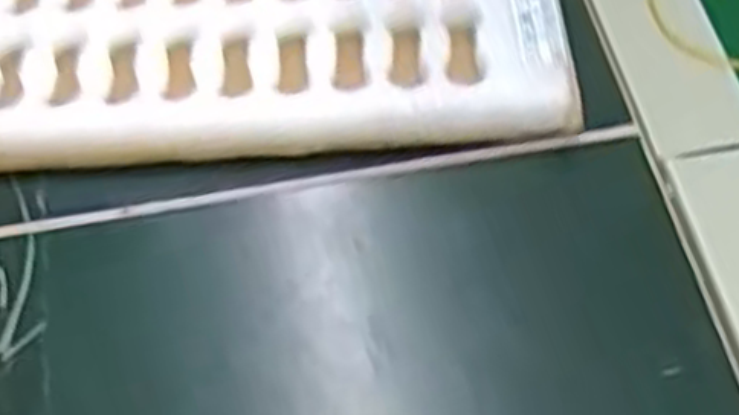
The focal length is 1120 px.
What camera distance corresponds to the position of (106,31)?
400mm

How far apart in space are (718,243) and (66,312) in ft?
0.73

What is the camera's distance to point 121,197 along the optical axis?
39.0 centimetres

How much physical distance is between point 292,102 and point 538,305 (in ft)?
0.35

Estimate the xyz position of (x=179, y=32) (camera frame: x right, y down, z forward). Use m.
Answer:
(-0.069, -0.064, 0.402)

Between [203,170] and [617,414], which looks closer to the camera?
[617,414]

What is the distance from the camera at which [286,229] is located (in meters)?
0.38

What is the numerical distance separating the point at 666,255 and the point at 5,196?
9.12 inches

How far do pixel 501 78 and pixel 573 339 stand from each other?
0.297 ft

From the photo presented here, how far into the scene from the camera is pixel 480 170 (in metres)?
0.40

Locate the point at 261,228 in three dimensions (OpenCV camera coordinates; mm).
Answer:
(-37, 7, 383)

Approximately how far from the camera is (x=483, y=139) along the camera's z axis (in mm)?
394

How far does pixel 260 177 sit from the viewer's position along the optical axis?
0.39 metres

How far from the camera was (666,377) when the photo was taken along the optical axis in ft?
1.17

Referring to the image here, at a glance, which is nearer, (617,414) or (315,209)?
(617,414)

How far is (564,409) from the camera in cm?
35.2

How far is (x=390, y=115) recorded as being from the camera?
38.5 centimetres

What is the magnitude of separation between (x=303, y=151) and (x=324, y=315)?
0.06 meters

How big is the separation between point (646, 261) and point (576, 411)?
0.188 ft

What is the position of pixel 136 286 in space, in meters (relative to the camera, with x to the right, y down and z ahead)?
(-0.078, 0.026, 0.374)
